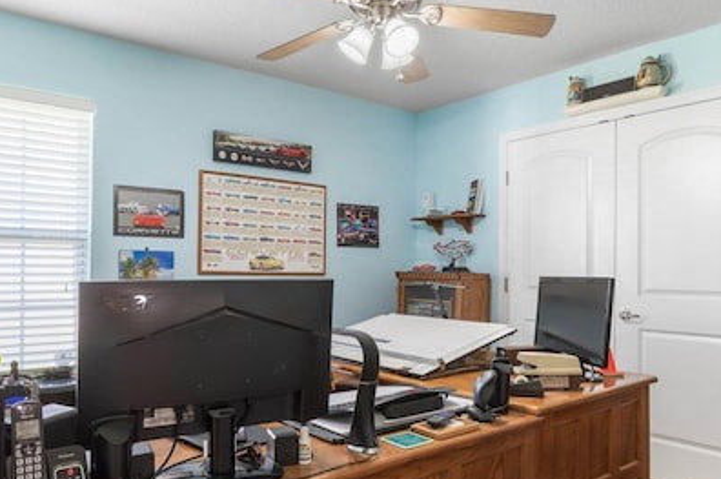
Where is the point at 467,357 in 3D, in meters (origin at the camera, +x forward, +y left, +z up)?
(2.54, -0.49, -0.55)

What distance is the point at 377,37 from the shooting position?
341 centimetres

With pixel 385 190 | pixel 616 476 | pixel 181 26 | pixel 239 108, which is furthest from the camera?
pixel 385 190

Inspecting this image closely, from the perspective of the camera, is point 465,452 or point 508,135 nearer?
point 465,452

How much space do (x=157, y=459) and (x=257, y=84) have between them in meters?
3.20

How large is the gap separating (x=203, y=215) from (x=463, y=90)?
223 cm

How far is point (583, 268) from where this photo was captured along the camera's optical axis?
3.90 m

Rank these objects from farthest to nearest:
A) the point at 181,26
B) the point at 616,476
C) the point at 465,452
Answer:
the point at 181,26
the point at 616,476
the point at 465,452

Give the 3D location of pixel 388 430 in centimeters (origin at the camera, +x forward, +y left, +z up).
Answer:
(167, -8, -58)

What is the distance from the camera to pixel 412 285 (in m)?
4.67

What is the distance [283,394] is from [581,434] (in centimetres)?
130

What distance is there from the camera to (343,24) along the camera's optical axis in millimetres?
2462

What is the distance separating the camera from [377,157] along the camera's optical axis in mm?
4868

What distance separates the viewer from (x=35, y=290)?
318cm

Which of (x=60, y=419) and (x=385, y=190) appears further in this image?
(x=385, y=190)

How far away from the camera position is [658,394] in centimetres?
347

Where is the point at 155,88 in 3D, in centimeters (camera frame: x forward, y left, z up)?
(366, 133, 97)

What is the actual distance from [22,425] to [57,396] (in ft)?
1.58

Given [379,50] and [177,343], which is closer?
[177,343]

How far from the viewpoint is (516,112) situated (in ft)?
14.3

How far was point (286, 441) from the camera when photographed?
138 cm

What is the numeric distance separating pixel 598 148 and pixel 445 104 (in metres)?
1.45

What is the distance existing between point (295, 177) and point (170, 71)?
1.15 meters
